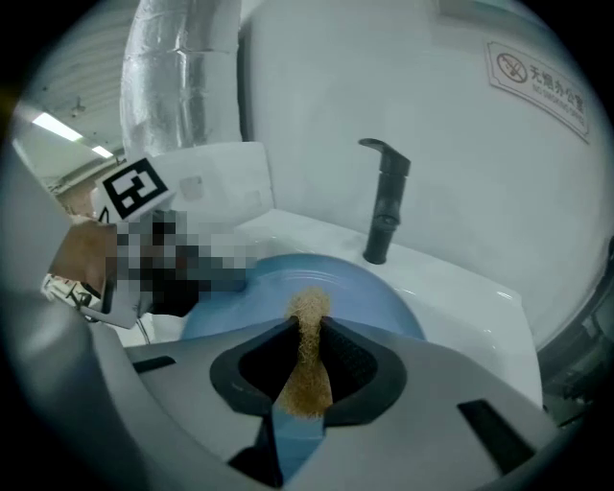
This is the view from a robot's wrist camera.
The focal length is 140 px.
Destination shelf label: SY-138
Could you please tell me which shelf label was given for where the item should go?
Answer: The shelf label given is SY-138.
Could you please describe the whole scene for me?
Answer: A gripper with black jaws holds a tan, rough-textured item over a round blue plate or dish in a white sink. A black tap stands at the back of the sink, and a no-smoking sign is on the white wall. A shiny silver duct rises at the upper left, and a white block with a black-and-white square marker is on the left.
farther from camera: pixel (341, 169) than pixel (234, 227)? Answer yes or no.
Answer: no
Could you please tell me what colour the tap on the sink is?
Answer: The tap is black.
Work out how far pixel (395, 206) is from the camera's viewpoint.
Answer: 15.6 cm
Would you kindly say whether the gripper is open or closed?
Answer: The gripper is closed around a tan, rough-textured item.
Pixel (262, 121) vs the tan scourer at (309, 378): how much deeper into the scene is the first?
Answer: 28.1 cm
